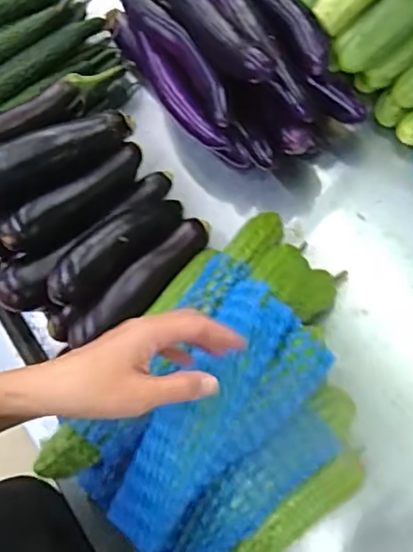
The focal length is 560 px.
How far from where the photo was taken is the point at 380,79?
67.7cm

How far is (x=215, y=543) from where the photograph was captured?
552 millimetres

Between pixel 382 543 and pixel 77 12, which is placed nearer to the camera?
pixel 382 543

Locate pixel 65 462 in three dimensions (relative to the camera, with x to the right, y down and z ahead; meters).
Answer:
(-0.114, 0.150, 0.487)

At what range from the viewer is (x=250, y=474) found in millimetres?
547

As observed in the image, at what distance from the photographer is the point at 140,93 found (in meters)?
0.87

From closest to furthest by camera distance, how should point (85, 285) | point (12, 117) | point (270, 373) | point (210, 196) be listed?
point (270, 373) < point (85, 285) < point (12, 117) < point (210, 196)

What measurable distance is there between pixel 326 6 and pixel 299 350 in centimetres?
44.4

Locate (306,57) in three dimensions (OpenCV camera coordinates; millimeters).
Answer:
(119, -259, 634)

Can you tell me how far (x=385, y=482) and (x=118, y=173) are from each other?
1.546 feet

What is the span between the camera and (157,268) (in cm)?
66.3

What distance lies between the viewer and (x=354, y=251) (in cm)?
70.6

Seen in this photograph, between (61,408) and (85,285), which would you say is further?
(85,285)

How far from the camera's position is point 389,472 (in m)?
0.63

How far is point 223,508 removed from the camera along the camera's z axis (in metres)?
0.55

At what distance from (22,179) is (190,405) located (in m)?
0.33

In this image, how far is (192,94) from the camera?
71.5 centimetres

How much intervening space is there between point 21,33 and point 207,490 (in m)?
0.65

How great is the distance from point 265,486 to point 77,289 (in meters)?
0.27

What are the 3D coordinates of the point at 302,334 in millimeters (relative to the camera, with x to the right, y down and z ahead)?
(90, 53, 531)

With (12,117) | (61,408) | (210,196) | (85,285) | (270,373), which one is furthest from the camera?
(210,196)

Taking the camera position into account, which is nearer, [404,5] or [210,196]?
[404,5]
